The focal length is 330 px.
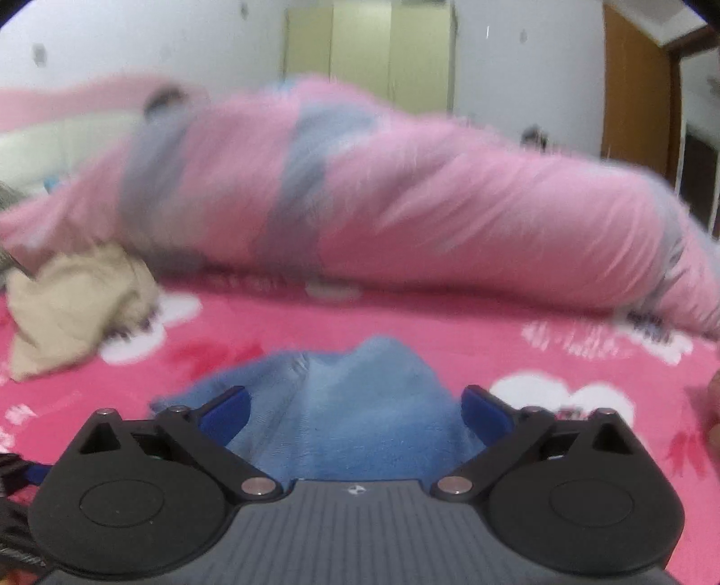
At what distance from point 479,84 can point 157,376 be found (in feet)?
7.443

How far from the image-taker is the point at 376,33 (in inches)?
57.13

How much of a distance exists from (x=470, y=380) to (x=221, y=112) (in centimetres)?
47.1

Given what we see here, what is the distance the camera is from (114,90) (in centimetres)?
75.9

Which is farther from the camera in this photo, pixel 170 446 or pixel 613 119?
pixel 613 119

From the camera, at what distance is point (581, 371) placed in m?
0.355

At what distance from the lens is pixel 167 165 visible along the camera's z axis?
0.396 meters

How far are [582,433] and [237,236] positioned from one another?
0.469 meters

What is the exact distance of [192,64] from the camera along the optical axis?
3.568 feet

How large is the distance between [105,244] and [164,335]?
0.742ft

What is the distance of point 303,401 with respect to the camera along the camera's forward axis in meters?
0.142

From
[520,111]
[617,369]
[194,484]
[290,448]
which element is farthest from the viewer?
[520,111]

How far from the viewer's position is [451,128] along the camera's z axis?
406 mm

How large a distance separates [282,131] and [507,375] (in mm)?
422

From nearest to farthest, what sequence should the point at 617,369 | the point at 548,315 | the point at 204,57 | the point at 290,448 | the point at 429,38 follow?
the point at 290,448, the point at 617,369, the point at 548,315, the point at 204,57, the point at 429,38

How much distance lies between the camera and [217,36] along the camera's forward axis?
1145mm

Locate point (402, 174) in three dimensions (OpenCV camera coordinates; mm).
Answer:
(52, -164, 384)

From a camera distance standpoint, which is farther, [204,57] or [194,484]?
[204,57]

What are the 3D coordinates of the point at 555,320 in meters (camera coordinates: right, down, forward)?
(0.301, 0.017, 0.452)

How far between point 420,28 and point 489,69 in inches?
21.33

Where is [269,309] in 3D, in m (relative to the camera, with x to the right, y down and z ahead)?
(-0.131, 0.000, 0.477)

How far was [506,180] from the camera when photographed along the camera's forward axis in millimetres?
377
